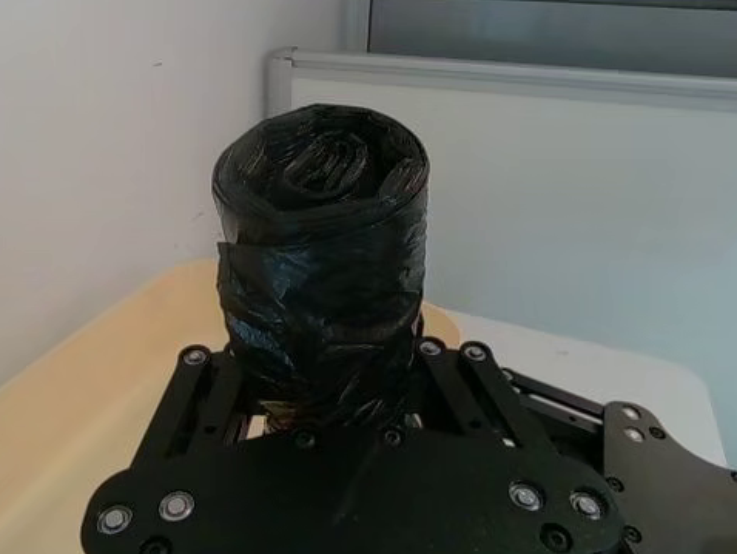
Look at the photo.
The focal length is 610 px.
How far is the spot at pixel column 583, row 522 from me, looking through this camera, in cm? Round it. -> 11
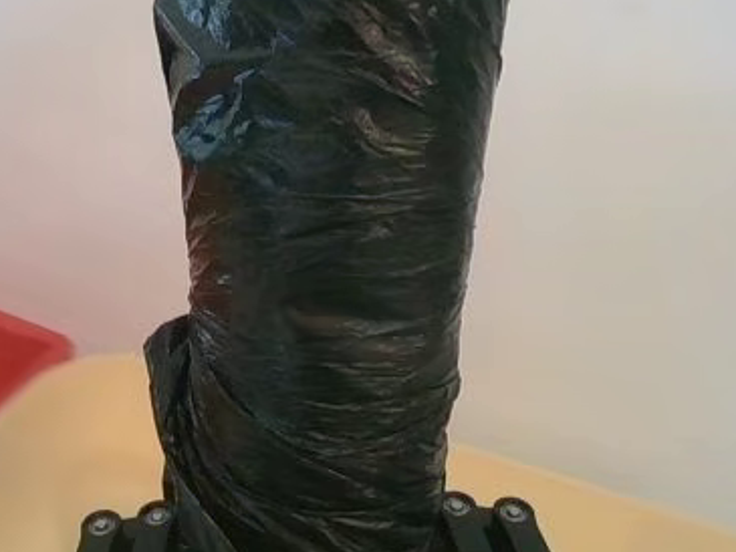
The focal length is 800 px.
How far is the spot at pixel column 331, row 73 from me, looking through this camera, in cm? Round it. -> 10
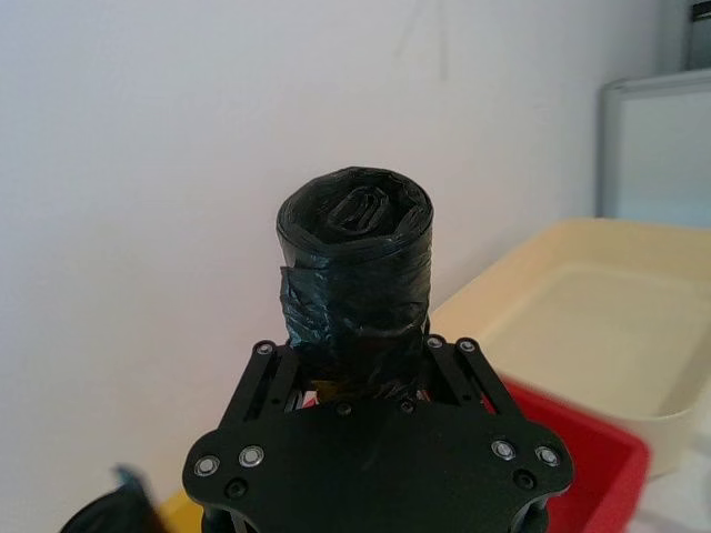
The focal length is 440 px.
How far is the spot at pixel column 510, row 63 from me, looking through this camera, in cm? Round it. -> 58
